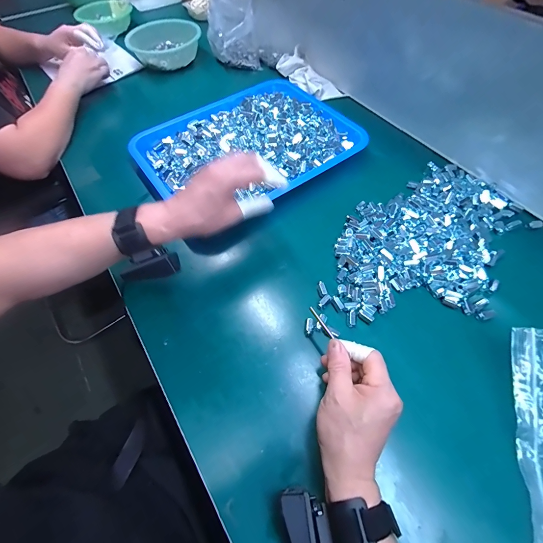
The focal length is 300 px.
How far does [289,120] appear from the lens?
588mm

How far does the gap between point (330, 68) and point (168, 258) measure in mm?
630

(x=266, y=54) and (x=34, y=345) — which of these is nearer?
(x=266, y=54)

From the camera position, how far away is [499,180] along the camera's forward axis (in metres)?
0.507

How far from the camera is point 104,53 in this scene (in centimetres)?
83.0

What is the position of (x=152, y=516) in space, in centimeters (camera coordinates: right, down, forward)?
(-15.1, 31.0, 39.6)

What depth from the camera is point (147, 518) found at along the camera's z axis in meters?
0.391

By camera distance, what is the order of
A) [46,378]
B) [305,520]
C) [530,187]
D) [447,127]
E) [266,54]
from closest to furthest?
[305,520], [530,187], [447,127], [266,54], [46,378]

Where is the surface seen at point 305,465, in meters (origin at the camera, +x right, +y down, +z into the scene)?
(0.036, 0.203, 0.328)

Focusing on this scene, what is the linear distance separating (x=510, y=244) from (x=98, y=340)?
1266 millimetres

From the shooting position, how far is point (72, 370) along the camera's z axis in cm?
108.0

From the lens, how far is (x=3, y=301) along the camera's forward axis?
13.31 inches

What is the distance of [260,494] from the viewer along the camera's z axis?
1.050 ft

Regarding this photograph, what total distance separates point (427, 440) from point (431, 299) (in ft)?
0.574

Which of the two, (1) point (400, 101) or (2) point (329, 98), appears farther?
(2) point (329, 98)

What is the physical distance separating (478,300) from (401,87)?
0.434 m

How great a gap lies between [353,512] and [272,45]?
905mm

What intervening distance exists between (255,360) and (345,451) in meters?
0.152

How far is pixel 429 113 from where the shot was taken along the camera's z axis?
0.571m

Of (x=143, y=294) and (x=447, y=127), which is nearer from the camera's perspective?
(x=143, y=294)

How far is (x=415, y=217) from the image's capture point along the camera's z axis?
461mm

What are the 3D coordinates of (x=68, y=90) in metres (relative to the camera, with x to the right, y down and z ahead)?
(-0.424, -0.379, 0.619)

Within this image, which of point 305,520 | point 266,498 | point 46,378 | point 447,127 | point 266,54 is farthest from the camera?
point 46,378
